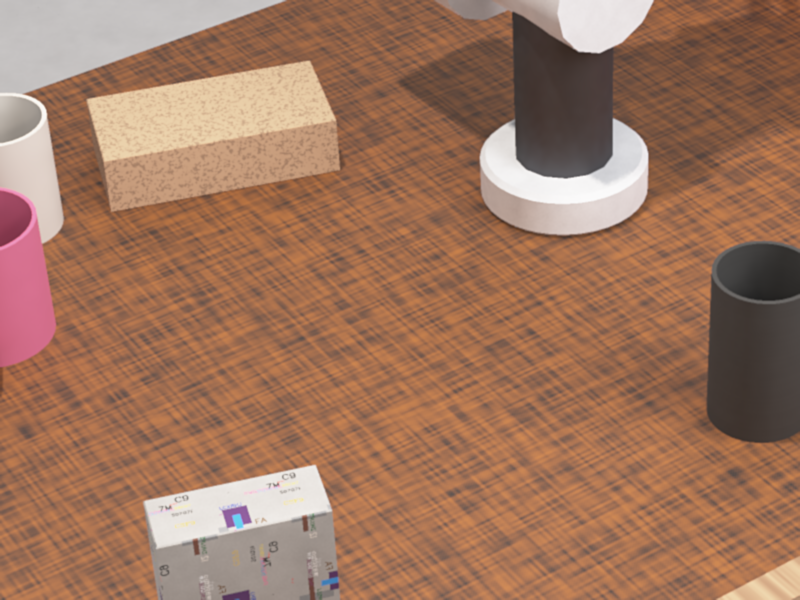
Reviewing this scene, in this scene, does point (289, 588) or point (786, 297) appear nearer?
point (289, 588)

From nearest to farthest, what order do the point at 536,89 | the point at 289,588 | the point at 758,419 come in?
the point at 289,588
the point at 758,419
the point at 536,89

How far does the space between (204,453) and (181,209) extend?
28.3 cm

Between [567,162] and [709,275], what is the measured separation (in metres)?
0.131

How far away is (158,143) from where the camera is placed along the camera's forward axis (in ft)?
5.666

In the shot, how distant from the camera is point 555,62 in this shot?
162.6 cm

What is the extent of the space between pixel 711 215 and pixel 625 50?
0.241 metres

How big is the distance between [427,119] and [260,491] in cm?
64.3

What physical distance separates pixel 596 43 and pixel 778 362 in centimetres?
27.9

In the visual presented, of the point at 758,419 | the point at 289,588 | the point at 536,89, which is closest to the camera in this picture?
the point at 289,588

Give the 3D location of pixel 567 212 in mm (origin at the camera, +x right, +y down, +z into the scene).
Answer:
(120, -63, 1670)

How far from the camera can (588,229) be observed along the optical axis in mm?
1681

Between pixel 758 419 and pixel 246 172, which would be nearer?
pixel 758 419

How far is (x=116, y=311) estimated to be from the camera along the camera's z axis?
164.1cm

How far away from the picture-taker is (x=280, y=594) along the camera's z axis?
4.078 feet

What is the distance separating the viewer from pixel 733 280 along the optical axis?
148.9 centimetres

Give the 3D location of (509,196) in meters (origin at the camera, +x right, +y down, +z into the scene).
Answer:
(0.079, -0.074, 1.681)

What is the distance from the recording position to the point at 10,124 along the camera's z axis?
172.1 cm

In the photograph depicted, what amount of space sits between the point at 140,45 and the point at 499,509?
6.328 ft

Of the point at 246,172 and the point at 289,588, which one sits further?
the point at 246,172

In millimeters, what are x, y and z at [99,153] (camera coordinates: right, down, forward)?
(-224, -109, 1746)

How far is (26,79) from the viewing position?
10.545 ft

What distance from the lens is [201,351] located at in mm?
1599
